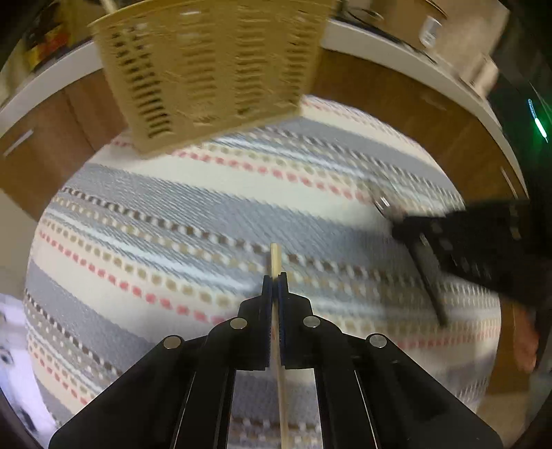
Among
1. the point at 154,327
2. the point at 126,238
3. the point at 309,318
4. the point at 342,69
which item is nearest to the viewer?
the point at 309,318

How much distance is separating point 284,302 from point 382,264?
0.349ft

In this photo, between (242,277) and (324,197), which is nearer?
(242,277)

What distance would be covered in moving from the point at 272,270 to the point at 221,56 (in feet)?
0.523

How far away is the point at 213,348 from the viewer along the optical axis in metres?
0.060

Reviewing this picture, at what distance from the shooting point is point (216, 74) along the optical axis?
12.8 centimetres

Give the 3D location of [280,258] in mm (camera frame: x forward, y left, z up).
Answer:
(141, -3, -20)

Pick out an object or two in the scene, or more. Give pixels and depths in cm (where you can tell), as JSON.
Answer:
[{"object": "thin wooden stick", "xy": [276, 257], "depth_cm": 13.9}, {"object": "tan slotted utensil basket", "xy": [214, 69], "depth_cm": 12.4}, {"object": "white countertop", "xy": [395, 48]}]

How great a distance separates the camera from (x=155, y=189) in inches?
6.30

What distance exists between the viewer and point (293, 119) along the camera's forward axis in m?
0.215

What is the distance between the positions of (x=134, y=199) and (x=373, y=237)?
21.0 centimetres

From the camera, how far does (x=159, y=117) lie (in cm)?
14.1

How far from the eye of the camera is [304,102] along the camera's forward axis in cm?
23.3

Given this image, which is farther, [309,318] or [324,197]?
[324,197]

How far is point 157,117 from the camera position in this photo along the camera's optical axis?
141mm

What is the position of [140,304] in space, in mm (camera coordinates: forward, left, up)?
(122, 97, -54)

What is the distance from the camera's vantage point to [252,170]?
17.9cm

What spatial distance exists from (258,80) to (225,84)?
30 millimetres
